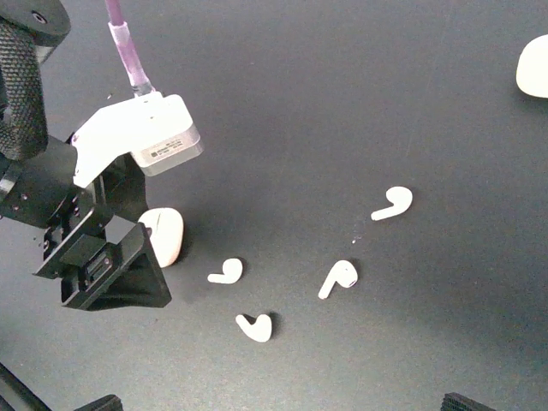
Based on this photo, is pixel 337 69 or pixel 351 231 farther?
pixel 337 69

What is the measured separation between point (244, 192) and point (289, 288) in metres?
0.10

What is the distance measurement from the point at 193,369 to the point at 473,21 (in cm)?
35.4

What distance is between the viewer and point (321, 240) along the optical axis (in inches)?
11.02

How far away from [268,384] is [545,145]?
0.807 ft

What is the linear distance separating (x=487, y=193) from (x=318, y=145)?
0.13 metres

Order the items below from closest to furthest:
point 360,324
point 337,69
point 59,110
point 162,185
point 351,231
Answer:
1. point 360,324
2. point 351,231
3. point 337,69
4. point 162,185
5. point 59,110

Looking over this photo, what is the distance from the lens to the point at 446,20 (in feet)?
1.02

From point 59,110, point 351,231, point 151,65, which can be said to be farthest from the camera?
point 59,110

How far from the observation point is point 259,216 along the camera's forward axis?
30.9cm

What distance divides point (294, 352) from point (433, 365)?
3.52 inches

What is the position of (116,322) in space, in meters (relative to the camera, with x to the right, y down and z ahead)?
(-0.140, 0.104, 0.326)

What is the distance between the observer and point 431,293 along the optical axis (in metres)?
0.24

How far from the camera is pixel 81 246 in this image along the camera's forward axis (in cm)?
20.9

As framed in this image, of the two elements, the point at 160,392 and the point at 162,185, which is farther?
the point at 162,185

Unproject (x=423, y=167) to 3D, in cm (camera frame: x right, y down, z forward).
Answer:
(10.9, -2.8, 27.1)

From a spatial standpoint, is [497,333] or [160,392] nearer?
[497,333]

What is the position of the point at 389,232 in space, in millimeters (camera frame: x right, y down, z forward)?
(82, 19, 263)

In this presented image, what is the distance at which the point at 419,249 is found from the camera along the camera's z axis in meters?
0.25

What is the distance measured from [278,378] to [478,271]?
0.15 meters

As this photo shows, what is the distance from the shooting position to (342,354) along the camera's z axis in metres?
0.24

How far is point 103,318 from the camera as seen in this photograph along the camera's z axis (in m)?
0.33

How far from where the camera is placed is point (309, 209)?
294 mm
